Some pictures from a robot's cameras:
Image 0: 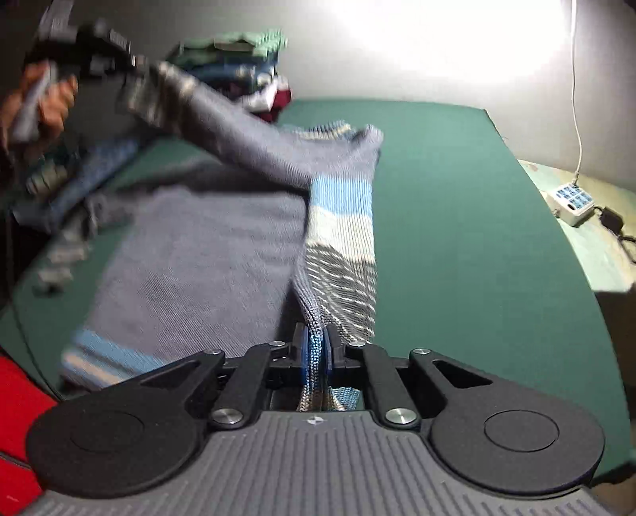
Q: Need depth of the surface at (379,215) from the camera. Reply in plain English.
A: Its depth is about 32.4 cm.
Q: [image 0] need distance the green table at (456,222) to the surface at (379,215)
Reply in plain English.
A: The distance is about 9.2 cm.
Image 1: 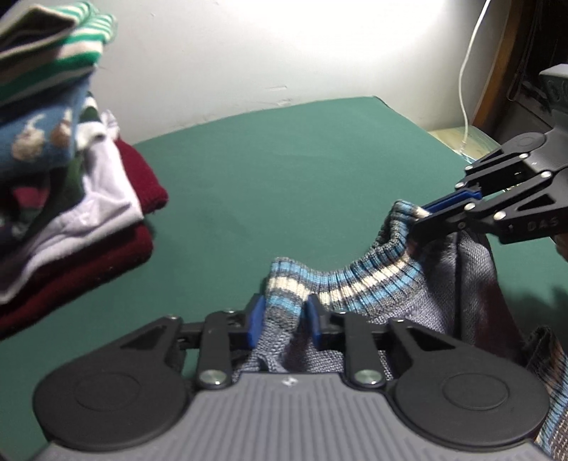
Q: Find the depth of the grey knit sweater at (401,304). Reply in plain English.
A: It's about 16.6 cm away.
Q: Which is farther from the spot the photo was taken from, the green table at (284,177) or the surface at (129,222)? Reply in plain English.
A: The farther one is the green table at (284,177).
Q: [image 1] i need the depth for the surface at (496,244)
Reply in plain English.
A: I'd say 25.1 cm.
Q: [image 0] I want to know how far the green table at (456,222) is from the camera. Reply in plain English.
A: Looks like 31.0 cm.
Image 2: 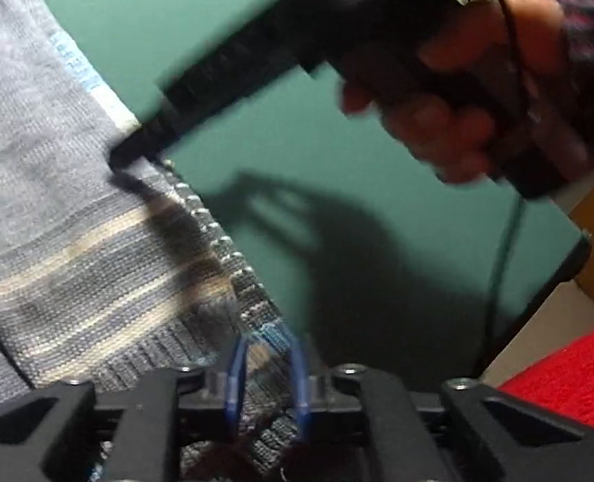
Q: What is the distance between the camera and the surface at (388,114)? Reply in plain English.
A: 21.4 cm.
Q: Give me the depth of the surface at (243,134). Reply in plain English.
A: Close to 31.4 cm.
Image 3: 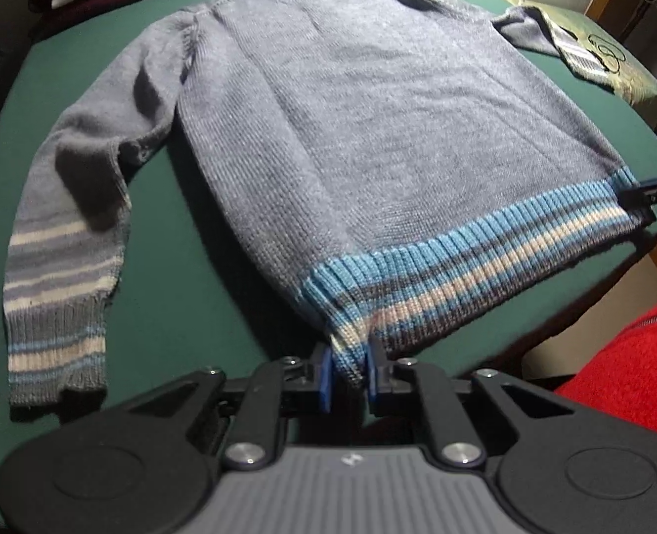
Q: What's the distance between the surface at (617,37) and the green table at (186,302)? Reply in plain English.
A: It comes to 192.9 cm.
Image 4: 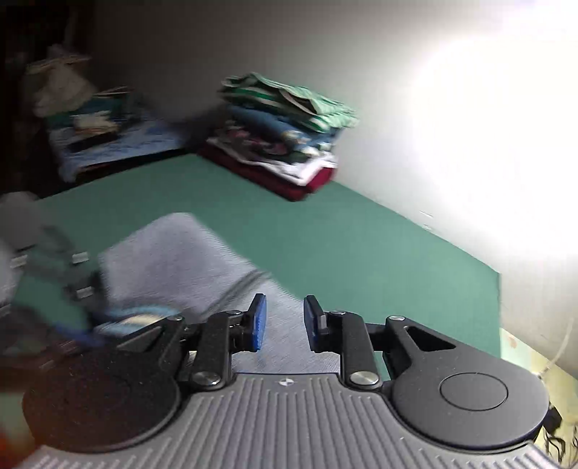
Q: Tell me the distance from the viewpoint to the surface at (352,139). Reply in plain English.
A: 63.0 cm.
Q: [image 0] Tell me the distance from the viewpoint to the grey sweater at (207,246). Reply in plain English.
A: The grey sweater at (207,246) sits about 28.5 cm away.
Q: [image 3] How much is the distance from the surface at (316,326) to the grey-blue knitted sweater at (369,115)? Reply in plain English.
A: About 17.3 cm apart.
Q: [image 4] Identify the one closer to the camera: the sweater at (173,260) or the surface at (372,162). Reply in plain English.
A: The sweater at (173,260) is closest.
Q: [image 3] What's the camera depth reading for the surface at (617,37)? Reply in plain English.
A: 102.8 cm.
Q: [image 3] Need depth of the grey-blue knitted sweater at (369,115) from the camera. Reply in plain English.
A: Approximately 26.3 cm.
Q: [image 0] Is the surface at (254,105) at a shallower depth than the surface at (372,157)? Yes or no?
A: no
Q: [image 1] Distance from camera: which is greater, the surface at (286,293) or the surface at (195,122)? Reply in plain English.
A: My answer is the surface at (195,122).
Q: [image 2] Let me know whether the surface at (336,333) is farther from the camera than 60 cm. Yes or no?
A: no
